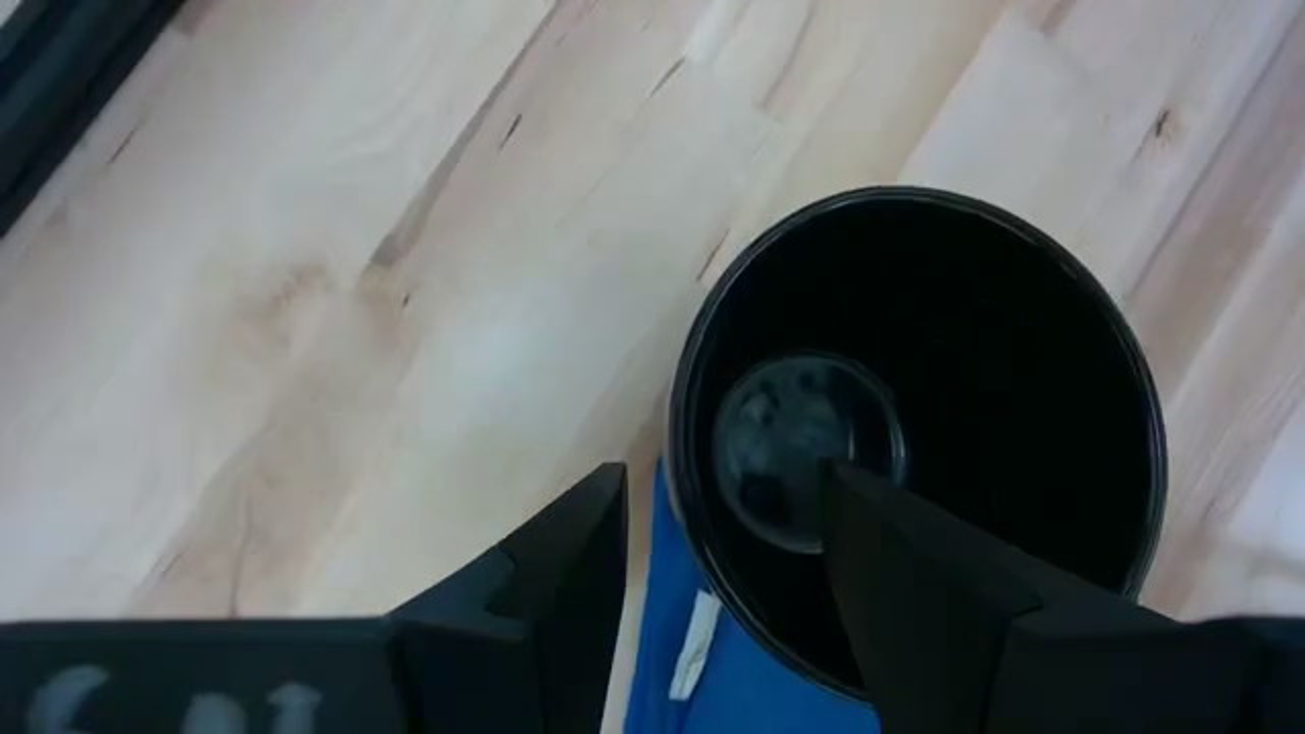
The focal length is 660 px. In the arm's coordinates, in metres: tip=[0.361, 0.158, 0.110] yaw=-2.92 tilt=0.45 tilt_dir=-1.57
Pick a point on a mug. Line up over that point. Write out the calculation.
Mug: at (918, 410)
Spot straight below the gripper: (701, 480)
Offset right in the image: about 0.083 m
Offset up in the image: about 0.016 m
Image right, in the arm's axes = (cos(yaw), sin(yaw)) = (cos(-2.92), sin(-2.92)) = (-0.976, -0.220)
Image up, in the arm's axes = (-sin(yaw), cos(yaw)) = (0.220, -0.976)
Move = offset right * image right + offset up * image up = 0.083 * (-0.976, -0.220) + 0.016 * (0.220, -0.976) = (-0.077, -0.034) m
Target = tip + move = (0.361, 0.158) + (-0.077, -0.034) = (0.284, 0.124) m
Distance to move = sqrt((-0.077)^2 + (-0.034)^2) = 0.084 m
Lined up already (within 0.02 m)? 0.084 >= 0.02, so no
